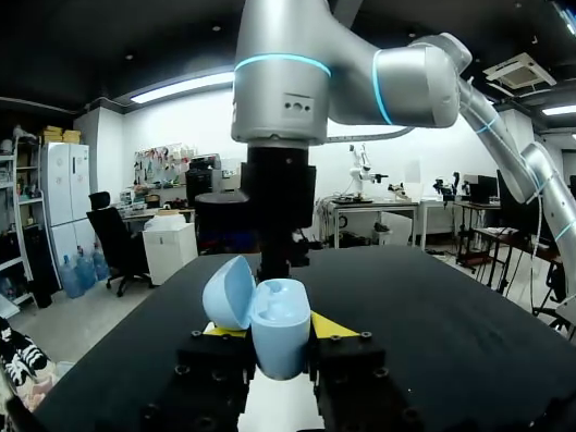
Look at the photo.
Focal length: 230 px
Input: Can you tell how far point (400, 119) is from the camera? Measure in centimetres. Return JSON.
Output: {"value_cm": 19.0}
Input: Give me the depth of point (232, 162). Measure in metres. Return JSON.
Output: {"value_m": 3.047}
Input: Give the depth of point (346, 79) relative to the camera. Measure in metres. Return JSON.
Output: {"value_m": 0.188}
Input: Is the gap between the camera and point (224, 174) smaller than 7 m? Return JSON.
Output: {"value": true}
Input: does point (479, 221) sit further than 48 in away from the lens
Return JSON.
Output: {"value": true}
